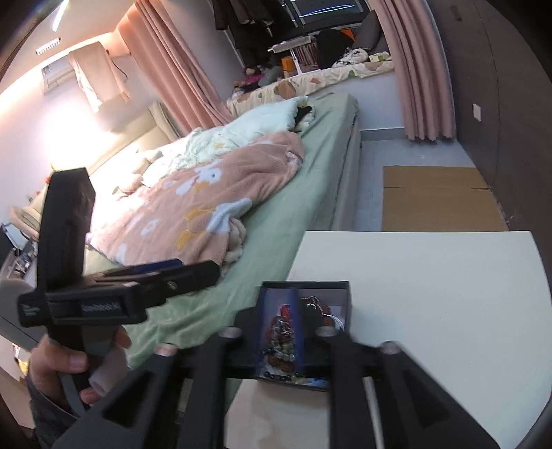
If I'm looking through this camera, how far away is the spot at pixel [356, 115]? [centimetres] 125.1 centimetres
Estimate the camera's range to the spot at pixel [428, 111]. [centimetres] 97.8 centimetres
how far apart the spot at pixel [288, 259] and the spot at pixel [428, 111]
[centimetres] 149.2 centimetres
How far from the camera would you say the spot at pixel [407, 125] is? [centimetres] 115.0 centimetres
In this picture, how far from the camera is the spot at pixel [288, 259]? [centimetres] 36.1 centimetres
